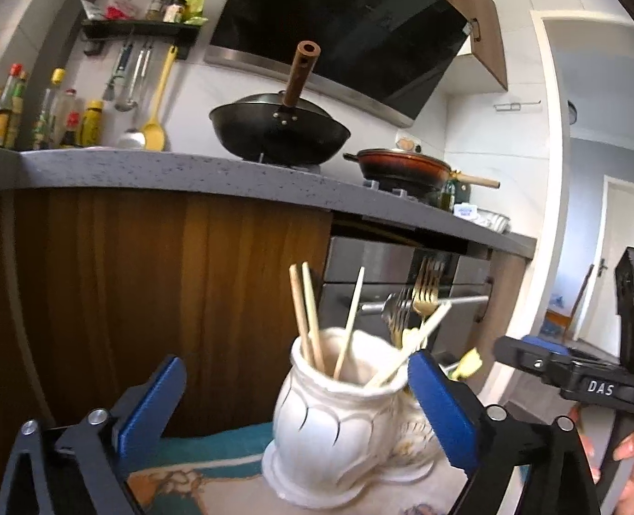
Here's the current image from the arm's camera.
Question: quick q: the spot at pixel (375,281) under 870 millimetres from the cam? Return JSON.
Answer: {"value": true}

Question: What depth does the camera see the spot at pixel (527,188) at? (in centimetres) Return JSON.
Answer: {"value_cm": 97.0}

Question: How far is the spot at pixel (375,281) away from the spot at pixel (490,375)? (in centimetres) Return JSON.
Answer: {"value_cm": 102.1}

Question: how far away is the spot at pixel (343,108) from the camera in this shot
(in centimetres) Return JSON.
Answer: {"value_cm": 101.9}

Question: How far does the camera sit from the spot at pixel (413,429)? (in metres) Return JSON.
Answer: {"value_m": 0.191}

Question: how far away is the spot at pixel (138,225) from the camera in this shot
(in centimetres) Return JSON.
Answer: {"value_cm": 29.3}

